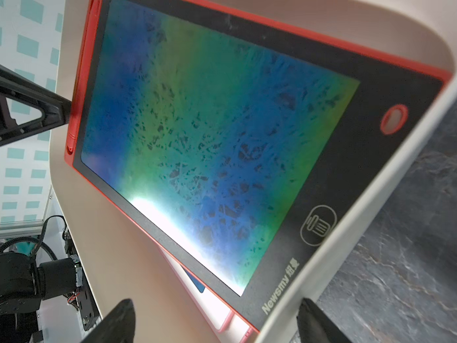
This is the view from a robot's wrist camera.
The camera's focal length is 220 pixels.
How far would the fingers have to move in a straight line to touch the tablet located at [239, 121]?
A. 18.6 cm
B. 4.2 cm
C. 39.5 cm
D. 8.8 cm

D.

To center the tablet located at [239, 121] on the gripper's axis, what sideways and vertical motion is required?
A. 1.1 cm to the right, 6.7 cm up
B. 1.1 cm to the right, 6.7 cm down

A.

